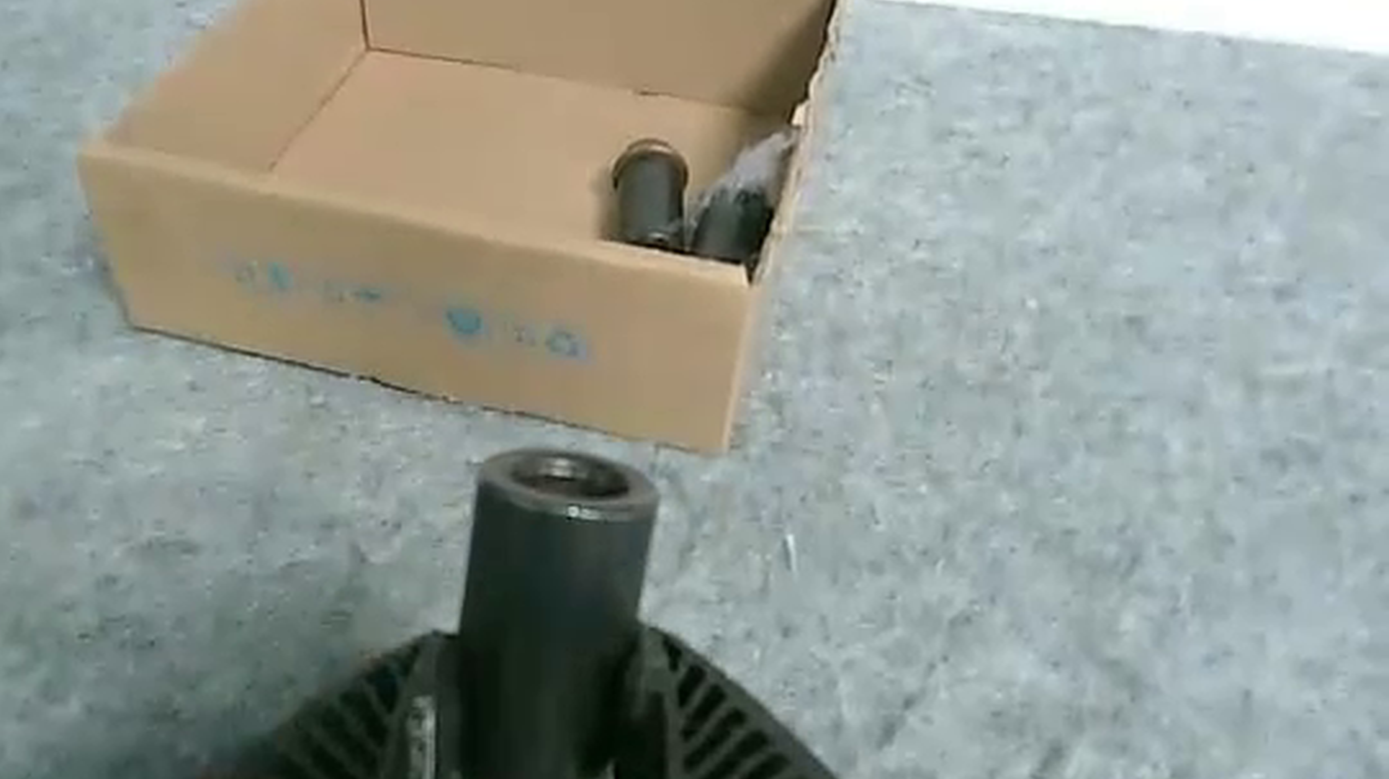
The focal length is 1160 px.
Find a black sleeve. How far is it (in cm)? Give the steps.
Pixel: (554, 572)
Edge pixels: (459, 625), (635, 649)
Size in pixels = √((635 - 459)² + (649 - 625)²) = 178 px
Actual size ≈ 1.9 cm
Depth = focal length × actual size / size in pixels = 1160 × 1.9 / 178 = 12.4 cm
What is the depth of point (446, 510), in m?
0.25
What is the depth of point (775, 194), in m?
0.26
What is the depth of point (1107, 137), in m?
0.35
